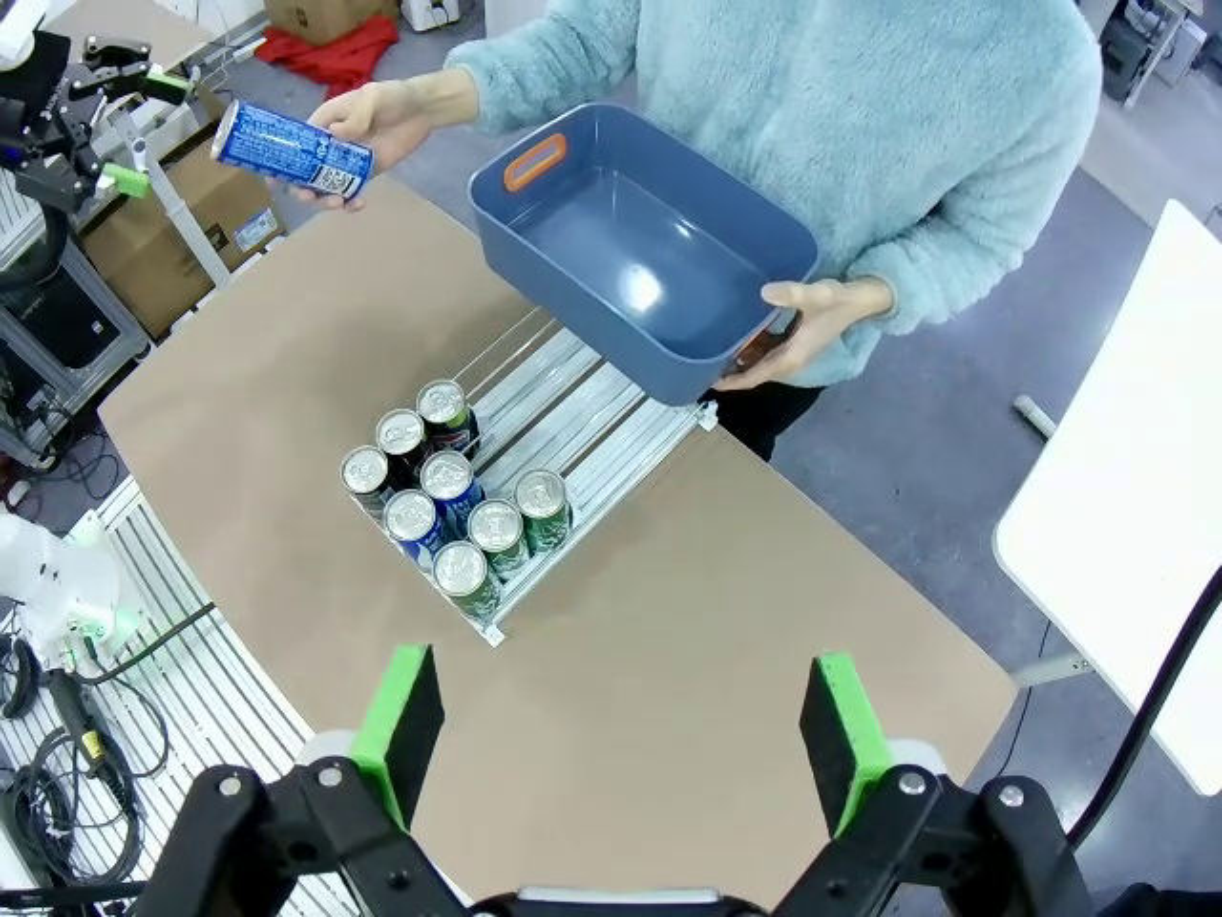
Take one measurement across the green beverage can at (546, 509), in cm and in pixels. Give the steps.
Real size ≈ 4.3 cm
Edge pixels: (523, 516), (567, 503)
Apparent size = √((567 − 523)² + (516 − 503)²) = 46 px
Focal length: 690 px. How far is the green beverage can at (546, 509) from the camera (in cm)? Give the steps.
Distance = focal length × real size ÷ apparent size = 690 × 4.3 ÷ 46 = 64.5 cm
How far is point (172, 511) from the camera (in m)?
0.774
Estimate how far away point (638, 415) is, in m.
0.831
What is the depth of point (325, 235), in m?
0.943
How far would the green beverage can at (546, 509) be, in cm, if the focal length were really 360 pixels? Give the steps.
Distance = focal length × real size ÷ apparent size = 360 × 4.3 ÷ 46 = 33.7 cm
